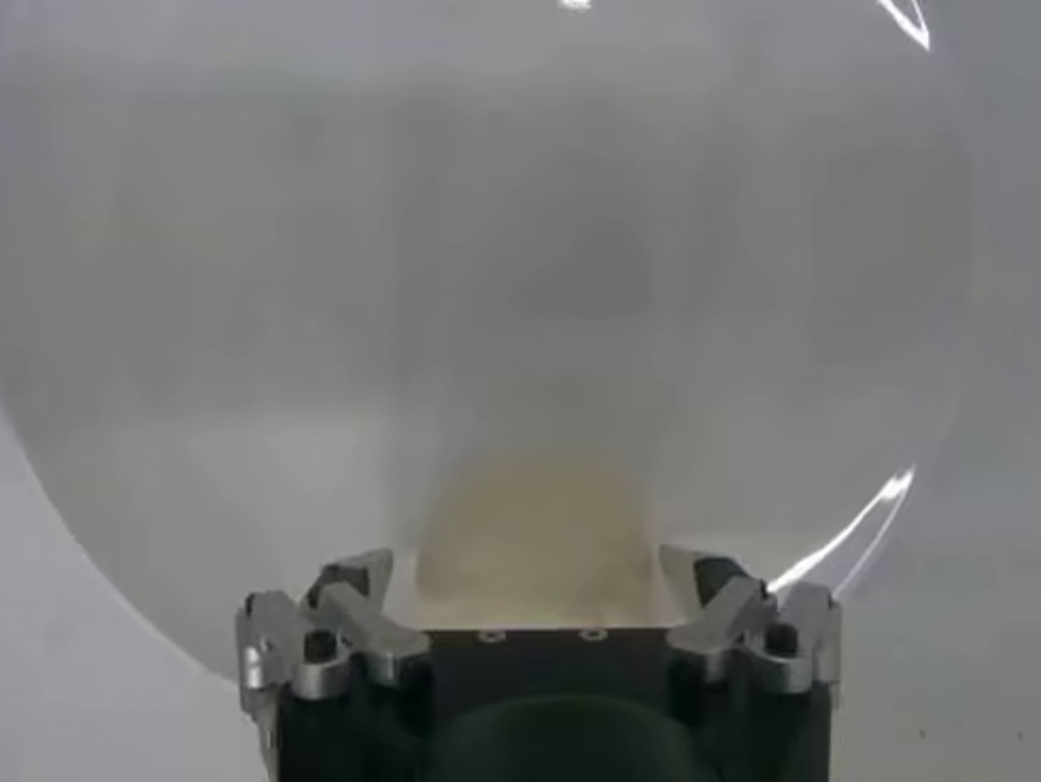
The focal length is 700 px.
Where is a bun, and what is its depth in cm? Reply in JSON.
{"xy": [532, 511], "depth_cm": 23.8}
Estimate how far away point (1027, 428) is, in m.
0.264
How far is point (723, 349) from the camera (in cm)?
24.2
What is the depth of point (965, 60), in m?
0.247
